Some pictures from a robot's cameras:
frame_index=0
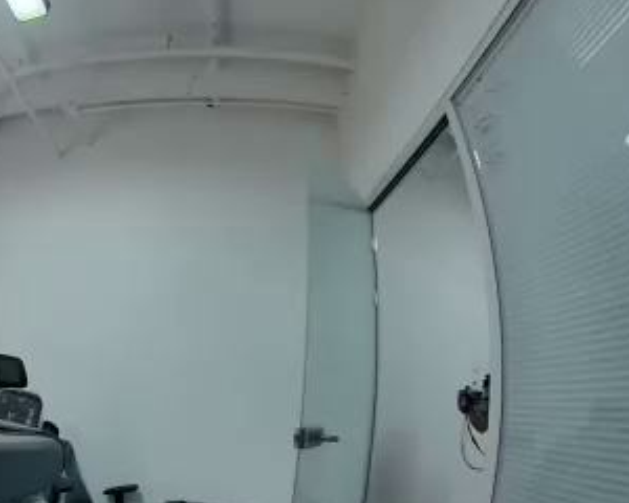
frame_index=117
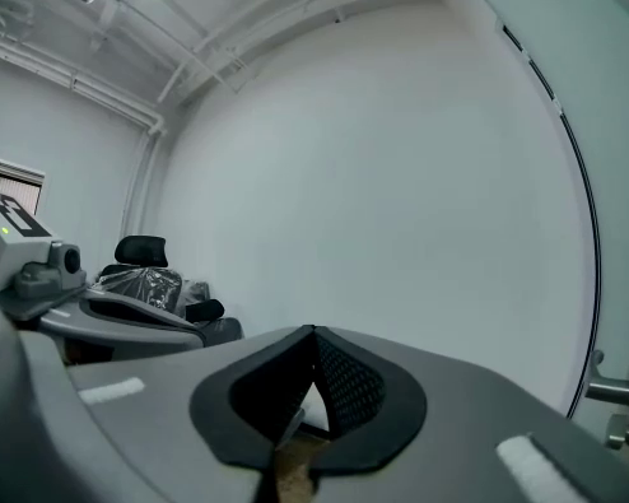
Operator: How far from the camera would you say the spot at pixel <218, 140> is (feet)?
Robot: 5.1 feet
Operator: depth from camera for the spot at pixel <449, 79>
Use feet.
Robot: 2.3 feet
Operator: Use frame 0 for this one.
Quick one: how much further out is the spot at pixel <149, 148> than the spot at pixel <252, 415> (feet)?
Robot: 1.8 feet
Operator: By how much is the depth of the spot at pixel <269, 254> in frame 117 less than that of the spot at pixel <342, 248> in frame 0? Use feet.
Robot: 2.4 feet
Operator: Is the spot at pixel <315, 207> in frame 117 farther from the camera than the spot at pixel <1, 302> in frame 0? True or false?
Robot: false
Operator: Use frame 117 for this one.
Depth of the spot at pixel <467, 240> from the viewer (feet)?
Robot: 2.3 feet
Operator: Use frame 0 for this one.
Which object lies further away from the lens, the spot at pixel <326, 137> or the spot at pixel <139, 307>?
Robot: the spot at pixel <326, 137>
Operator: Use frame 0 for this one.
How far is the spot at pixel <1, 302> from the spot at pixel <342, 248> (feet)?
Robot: 7.3 feet
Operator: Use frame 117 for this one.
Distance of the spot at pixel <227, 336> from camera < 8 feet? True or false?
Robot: true
